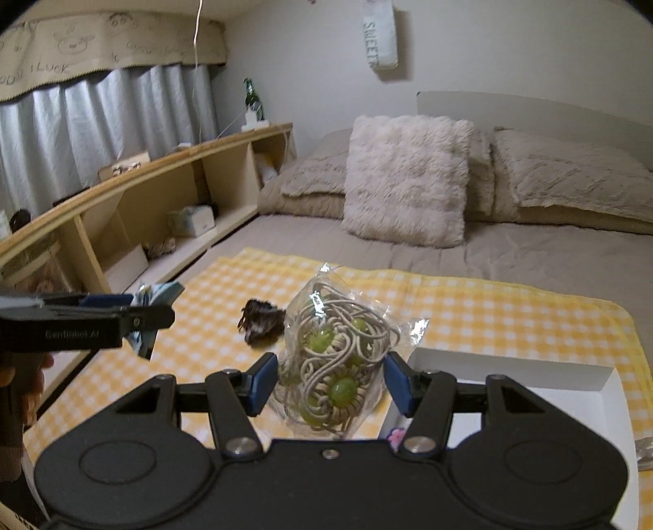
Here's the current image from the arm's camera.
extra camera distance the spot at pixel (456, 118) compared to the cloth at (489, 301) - 0.477 meters
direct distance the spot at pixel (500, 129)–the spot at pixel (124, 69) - 1.402 meters
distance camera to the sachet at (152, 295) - 0.191 meters
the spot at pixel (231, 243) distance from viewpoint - 0.881 meters
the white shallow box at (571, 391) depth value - 0.313 meters
